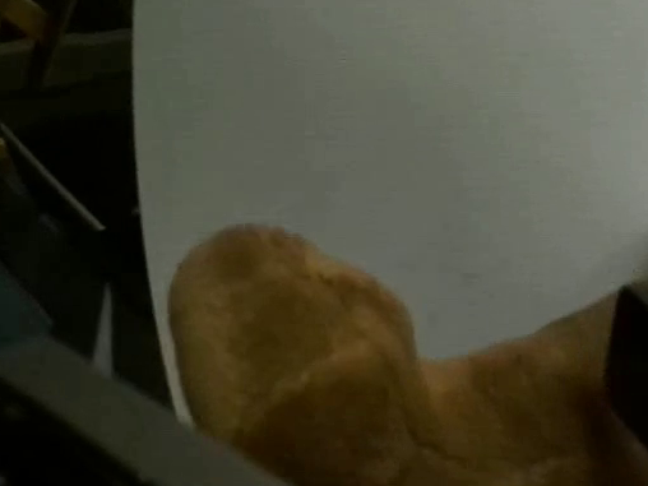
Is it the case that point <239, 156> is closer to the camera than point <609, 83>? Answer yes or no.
no

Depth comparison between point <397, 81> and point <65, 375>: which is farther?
point <397, 81>

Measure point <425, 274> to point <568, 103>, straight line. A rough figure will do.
3 inches

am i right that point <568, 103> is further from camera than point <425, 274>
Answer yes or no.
no

